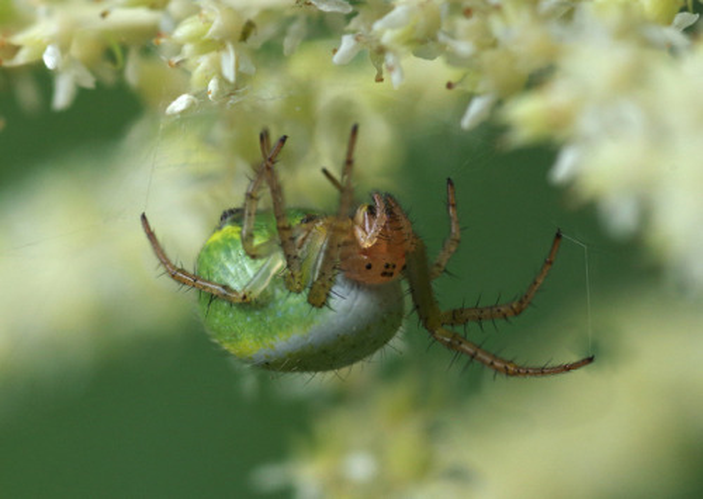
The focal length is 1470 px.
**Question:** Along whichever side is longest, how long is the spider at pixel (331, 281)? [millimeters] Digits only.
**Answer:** 13

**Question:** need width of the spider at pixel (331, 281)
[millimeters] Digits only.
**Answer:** 7

